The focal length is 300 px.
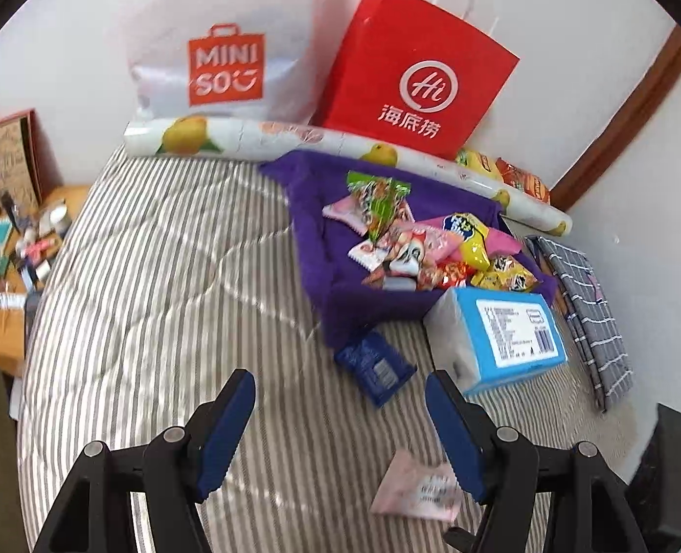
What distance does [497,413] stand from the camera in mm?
251

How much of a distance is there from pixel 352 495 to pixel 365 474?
19 mm

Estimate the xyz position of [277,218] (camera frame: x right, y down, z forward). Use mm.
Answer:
(-67, -62, 313)

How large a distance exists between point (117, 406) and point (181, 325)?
0.083 metres

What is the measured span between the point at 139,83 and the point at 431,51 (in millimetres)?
367

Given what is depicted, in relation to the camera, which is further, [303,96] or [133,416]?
[303,96]

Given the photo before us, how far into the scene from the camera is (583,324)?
14.38 inches

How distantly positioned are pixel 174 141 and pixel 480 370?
1.277ft

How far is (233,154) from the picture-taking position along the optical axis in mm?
328

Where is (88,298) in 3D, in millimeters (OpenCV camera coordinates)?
(-215, 14, 189)

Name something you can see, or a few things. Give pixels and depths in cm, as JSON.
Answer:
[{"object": "purple cloth tray", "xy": [316, 245], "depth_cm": 24.6}, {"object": "striped bed", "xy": [159, 270], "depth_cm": 23.0}]

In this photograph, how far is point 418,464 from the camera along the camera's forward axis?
7.87 inches

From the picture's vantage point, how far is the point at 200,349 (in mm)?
204

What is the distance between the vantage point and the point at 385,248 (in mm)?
308

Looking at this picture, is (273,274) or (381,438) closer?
(381,438)

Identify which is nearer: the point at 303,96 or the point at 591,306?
the point at 303,96

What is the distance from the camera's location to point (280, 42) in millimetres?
251

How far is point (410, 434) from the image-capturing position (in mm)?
215
